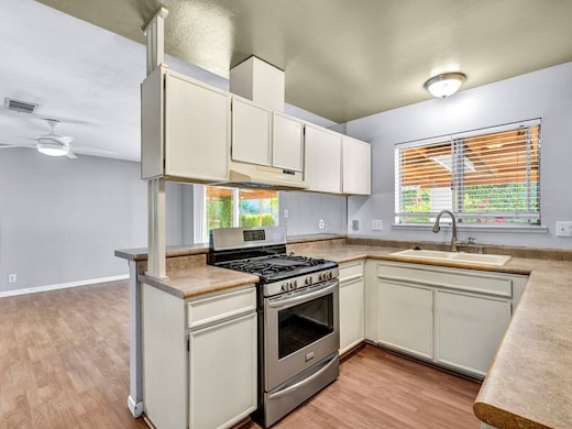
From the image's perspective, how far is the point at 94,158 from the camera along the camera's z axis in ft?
17.8

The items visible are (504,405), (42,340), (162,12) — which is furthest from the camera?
(42,340)

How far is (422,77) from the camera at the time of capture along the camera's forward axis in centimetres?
252

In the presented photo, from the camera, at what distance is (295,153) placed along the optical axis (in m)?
2.53

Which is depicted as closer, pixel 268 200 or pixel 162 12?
pixel 162 12

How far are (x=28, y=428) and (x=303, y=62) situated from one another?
2986mm

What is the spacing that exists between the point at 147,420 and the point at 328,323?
131 cm

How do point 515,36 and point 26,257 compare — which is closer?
point 515,36

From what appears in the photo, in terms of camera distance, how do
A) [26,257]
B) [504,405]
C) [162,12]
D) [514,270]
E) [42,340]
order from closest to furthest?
[504,405]
[162,12]
[514,270]
[42,340]
[26,257]

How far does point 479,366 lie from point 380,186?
6.27ft

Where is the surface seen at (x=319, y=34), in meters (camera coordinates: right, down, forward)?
(0.22, -1.15, 1.93)

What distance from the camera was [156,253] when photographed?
1712 millimetres

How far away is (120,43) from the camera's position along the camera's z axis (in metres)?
2.09

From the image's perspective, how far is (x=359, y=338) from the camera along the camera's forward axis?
2.67 metres

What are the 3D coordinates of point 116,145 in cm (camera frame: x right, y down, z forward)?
(-275, -111, 484)

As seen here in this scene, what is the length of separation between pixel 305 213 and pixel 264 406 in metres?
2.66

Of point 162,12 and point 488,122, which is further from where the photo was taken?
point 488,122

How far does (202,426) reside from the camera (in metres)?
1.55

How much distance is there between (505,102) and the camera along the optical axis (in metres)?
2.58

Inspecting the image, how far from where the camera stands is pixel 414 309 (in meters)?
2.44

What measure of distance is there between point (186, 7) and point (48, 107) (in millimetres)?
2412

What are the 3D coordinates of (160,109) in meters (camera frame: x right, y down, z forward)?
(-0.69, -0.57, 1.63)

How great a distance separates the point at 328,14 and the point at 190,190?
217 inches
